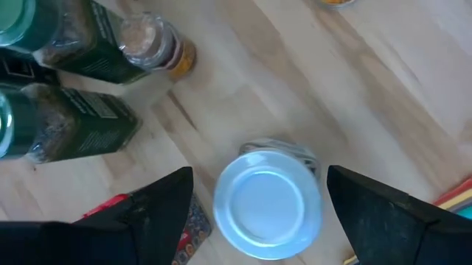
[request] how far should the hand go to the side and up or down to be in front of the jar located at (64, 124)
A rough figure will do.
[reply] 0.12 m left / 0.01 m up
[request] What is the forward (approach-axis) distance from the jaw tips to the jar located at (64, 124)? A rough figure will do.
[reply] 0.05 m
